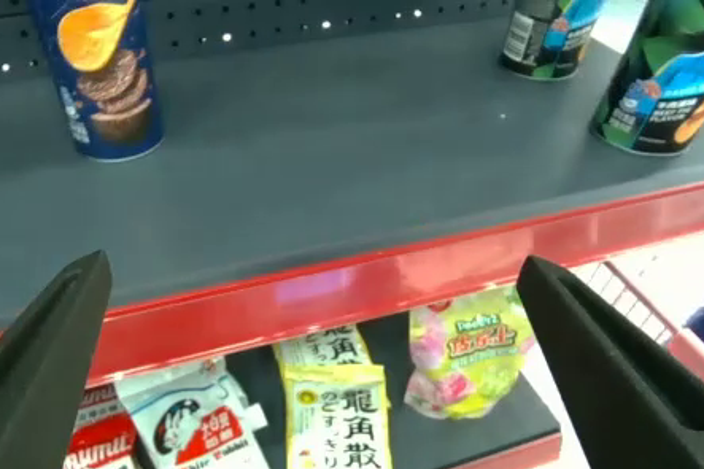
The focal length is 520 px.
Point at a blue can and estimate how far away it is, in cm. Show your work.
Position in the image: (100, 78)
Edges: (54, 84), (151, 67)
Span in the image = √((151 − 54)² + (84 − 67)²) = 98 px
Physical span ≈ 6.3 cm
Distance from the camera = focal length × physical span / span in the image = 520 × 6.3 / 98 = 33.4 cm
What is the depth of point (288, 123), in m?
0.402
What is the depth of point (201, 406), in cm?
64.2
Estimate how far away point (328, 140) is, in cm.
38.1
